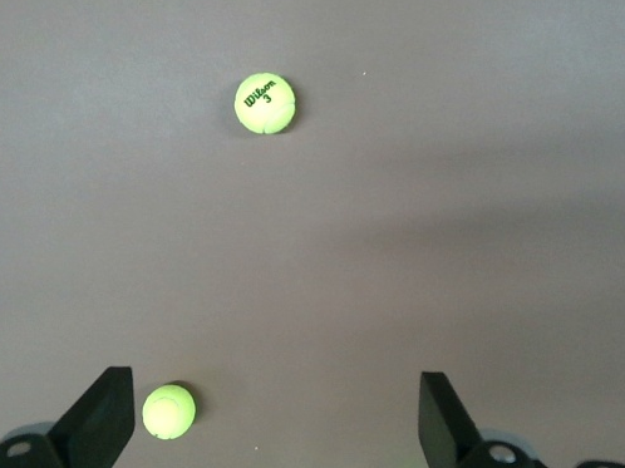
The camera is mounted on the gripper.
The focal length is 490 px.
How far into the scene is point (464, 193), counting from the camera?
I'd say 61.3 centimeters.
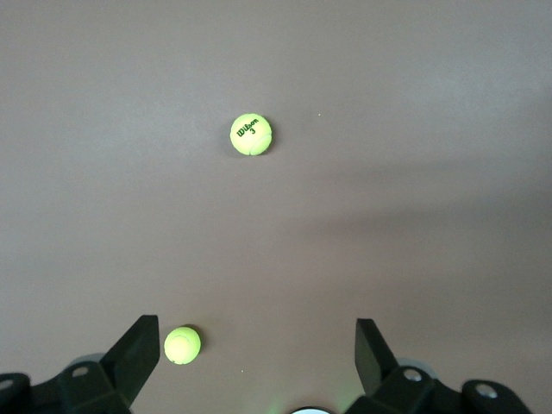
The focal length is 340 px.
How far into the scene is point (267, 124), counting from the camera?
I'd say 54.9 centimeters.
